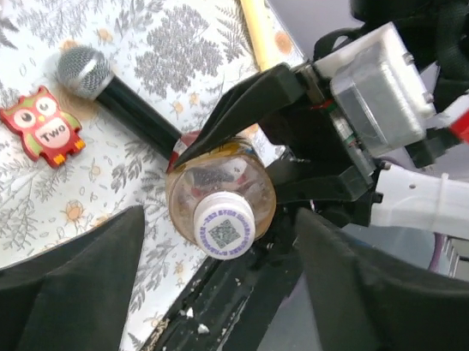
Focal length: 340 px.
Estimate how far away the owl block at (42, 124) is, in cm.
30.7
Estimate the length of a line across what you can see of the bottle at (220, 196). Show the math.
Physical size ≈ 6.6 cm
Edges: (166, 191), (275, 202)
Size in pixels = √((275 - 166)² + (202 - 191)²) = 110 px
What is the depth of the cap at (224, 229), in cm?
16.7
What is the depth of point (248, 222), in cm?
16.0
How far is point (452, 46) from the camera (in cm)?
20.7
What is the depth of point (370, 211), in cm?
39.2
